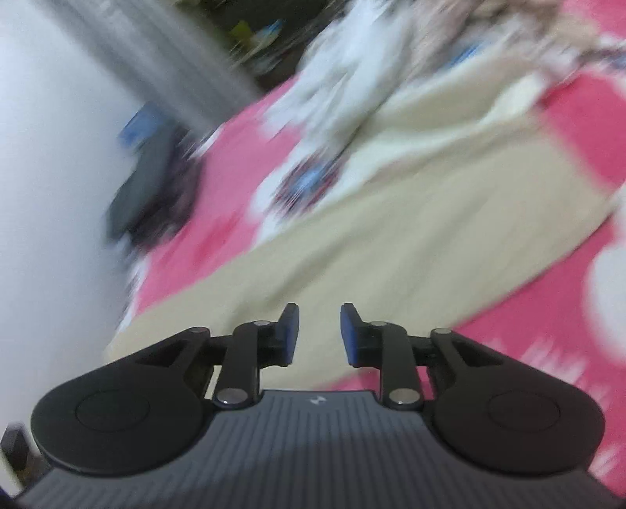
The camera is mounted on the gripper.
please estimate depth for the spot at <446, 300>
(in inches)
9.2 in
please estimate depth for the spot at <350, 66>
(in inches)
13.6 in
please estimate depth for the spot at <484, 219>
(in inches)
9.7 in
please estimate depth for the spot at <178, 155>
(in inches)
25.1 in
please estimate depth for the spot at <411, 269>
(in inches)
10.4 in
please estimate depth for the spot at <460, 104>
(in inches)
9.8 in
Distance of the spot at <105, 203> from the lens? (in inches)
51.3 in
